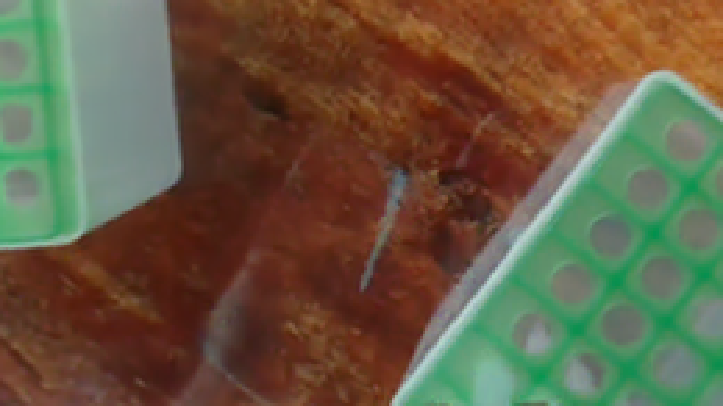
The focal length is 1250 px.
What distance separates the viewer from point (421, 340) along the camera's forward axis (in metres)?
0.48

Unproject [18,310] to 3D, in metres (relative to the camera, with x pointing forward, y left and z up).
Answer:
(0.501, 0.129, -0.039)

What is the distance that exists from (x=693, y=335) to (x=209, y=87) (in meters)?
0.22

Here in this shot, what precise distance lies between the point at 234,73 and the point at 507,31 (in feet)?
0.34

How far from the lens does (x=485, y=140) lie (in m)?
0.47

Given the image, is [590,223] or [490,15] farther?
[490,15]

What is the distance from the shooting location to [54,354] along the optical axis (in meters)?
0.50

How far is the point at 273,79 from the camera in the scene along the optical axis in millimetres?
482

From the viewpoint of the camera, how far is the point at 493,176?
0.48 metres

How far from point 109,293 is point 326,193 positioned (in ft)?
0.30

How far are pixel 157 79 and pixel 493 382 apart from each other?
0.18 metres

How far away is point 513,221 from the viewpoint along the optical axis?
1.562 feet

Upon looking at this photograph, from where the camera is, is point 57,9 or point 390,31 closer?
point 57,9

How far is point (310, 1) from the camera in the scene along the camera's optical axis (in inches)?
18.79

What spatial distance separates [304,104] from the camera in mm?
481

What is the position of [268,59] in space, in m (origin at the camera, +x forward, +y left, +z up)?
(0.481, 0.035, 0.054)

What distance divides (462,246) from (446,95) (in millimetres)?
58

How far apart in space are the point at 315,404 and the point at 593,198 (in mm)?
188

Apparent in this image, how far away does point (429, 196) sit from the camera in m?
0.48

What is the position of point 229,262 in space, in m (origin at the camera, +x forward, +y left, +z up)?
(0.491, 0.050, -0.022)

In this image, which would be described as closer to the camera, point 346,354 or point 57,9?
point 57,9
